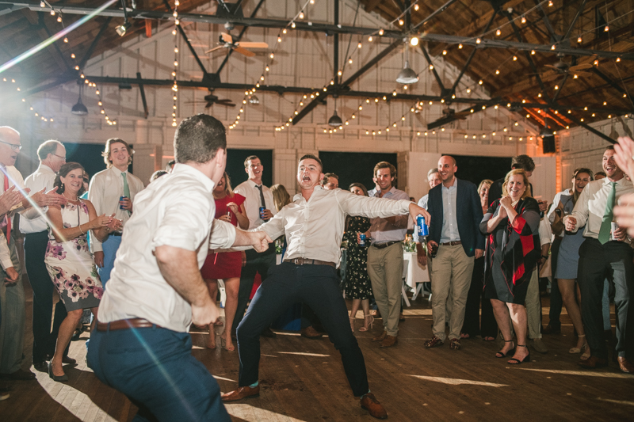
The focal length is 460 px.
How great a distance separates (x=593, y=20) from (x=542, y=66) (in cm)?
169

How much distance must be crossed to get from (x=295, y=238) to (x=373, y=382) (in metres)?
1.23

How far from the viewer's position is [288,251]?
9.15 feet

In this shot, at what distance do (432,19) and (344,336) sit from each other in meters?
11.4

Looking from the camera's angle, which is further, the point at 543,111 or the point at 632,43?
the point at 543,111

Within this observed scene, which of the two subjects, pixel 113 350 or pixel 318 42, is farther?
pixel 318 42

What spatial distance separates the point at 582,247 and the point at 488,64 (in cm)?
1046

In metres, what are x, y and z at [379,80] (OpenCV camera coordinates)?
(1.82, -3.82, 13.47)

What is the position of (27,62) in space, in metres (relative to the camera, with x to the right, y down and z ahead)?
(-6.19, -3.17, 9.85)

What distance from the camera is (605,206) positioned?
3.40 meters

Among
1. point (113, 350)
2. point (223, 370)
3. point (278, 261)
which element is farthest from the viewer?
point (278, 261)

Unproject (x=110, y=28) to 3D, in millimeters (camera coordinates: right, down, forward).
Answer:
(-4805, -4261, 10734)

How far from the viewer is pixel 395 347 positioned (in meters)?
4.16

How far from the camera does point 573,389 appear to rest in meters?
3.08

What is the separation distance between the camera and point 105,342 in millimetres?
1380

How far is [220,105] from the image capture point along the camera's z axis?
41.1ft

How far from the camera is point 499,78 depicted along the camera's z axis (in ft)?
43.0

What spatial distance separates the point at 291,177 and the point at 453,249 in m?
9.23

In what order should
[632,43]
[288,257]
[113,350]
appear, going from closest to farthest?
[113,350] < [288,257] < [632,43]

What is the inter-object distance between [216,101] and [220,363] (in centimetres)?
776

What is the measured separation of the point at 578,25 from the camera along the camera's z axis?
10.3 metres

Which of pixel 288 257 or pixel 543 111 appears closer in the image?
pixel 288 257

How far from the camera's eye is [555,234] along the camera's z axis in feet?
14.4
